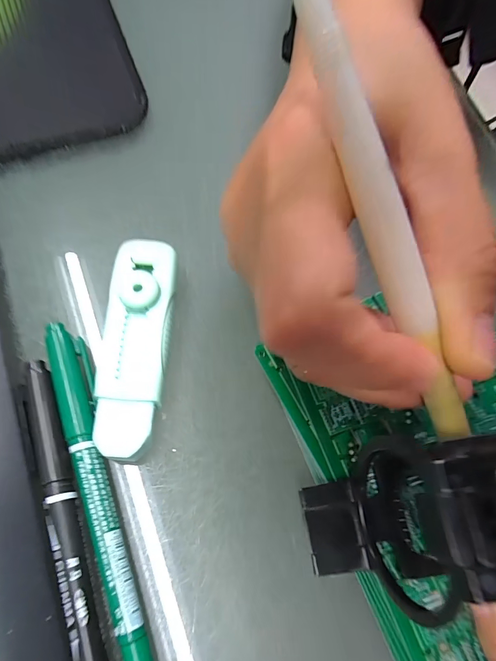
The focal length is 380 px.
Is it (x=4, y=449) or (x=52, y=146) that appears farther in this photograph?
(x=52, y=146)

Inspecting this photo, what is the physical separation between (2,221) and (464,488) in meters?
0.208

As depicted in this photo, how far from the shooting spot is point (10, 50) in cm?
23.2

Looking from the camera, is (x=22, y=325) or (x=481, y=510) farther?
(x=22, y=325)

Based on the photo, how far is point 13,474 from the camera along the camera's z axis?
0.117m

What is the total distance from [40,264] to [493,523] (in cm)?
19.0

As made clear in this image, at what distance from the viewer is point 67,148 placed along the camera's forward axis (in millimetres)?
202

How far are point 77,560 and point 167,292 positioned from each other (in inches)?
3.98

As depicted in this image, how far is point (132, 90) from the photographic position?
221mm

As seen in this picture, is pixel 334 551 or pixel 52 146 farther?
pixel 52 146

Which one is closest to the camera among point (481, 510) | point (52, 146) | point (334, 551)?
point (481, 510)

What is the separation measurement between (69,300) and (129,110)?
106 mm

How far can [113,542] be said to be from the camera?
112mm

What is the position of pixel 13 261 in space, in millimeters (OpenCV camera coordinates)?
(-104, -26, 171)

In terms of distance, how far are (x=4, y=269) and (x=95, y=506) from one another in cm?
11.3

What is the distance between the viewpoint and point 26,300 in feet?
0.535

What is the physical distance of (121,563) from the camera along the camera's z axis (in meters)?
0.110

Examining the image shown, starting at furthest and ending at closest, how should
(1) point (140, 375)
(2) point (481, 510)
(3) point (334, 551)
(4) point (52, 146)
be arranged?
(4) point (52, 146), (1) point (140, 375), (3) point (334, 551), (2) point (481, 510)

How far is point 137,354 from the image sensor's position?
140mm

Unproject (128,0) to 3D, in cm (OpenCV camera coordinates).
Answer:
(-7.1, -18.0, 26.2)

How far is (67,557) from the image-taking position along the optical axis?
0.107 metres

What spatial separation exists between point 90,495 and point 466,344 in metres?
0.120

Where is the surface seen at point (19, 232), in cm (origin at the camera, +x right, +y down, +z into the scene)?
(-10.4, -4.0, 17.8)
